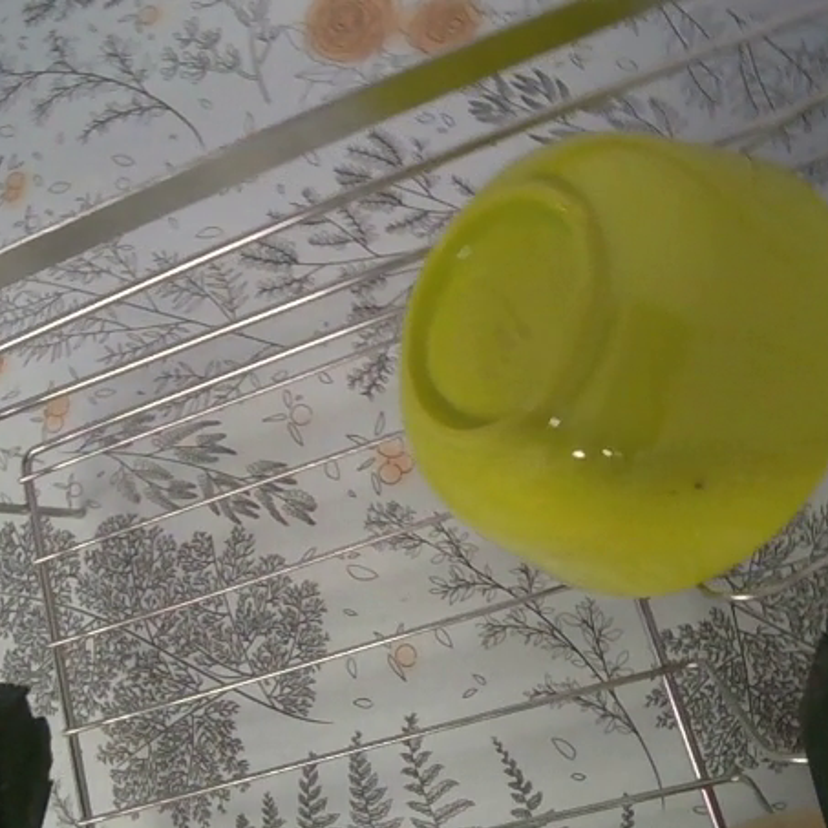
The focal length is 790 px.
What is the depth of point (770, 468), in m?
0.15
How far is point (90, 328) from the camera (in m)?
0.32
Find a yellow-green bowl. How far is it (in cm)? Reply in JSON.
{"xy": [636, 337], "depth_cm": 14.7}
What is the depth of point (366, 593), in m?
0.27
